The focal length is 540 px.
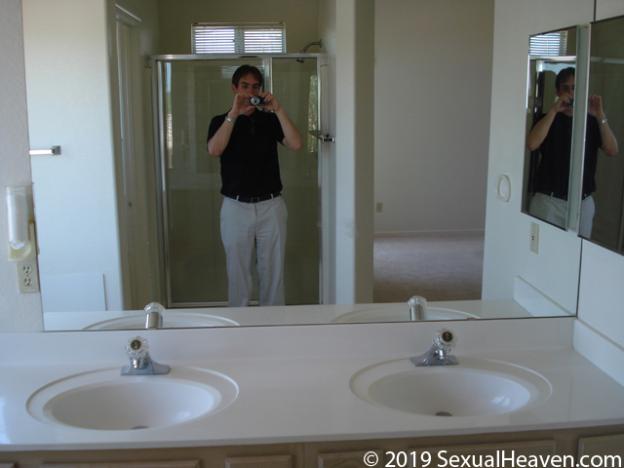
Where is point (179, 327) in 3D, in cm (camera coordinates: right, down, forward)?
(-39, 27, 158)

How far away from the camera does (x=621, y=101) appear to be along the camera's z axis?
1359 millimetres

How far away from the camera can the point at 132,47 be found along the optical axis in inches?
59.5

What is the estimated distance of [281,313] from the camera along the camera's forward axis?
163 cm

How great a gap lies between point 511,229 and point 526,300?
23 cm

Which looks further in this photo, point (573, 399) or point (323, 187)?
point (323, 187)

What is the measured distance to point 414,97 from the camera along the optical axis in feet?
5.03

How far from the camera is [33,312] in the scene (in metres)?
1.55

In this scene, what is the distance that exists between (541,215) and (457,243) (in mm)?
268

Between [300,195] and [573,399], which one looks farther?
[300,195]

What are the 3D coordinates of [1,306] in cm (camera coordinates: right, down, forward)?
(-89, 21, 154)

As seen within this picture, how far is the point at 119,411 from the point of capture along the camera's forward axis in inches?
55.4

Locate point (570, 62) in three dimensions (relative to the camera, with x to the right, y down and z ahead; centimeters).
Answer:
(73, -48, 152)

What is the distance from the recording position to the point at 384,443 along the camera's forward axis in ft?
3.88

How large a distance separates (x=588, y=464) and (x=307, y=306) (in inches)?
32.5

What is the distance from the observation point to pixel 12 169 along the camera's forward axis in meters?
1.50

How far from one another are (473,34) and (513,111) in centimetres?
26

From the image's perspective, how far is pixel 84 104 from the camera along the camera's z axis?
1502mm

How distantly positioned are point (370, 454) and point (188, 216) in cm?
86

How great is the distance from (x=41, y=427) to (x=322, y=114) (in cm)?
108
